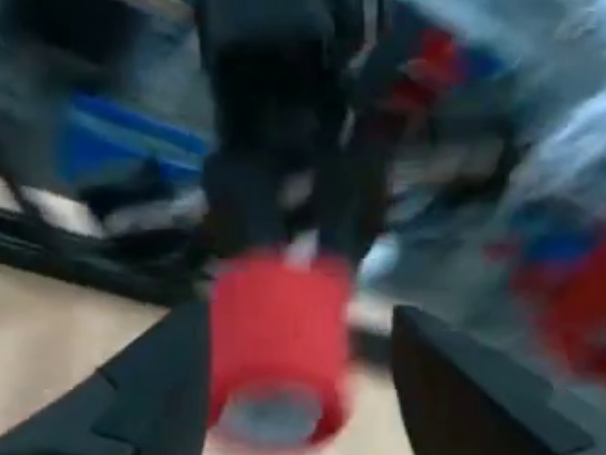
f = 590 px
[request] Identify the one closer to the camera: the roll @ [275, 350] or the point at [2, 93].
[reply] The nearer one is the roll @ [275, 350].
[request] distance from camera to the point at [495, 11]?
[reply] Somewhere near 385 cm.
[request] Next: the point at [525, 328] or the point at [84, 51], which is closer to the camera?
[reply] The point at [84, 51], by the look of it.
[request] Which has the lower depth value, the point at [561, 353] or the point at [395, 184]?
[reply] The point at [395, 184], it seems.
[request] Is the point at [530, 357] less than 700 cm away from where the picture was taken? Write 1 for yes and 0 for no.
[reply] 1
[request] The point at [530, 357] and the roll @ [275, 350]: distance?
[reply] They're about 327 cm apart.
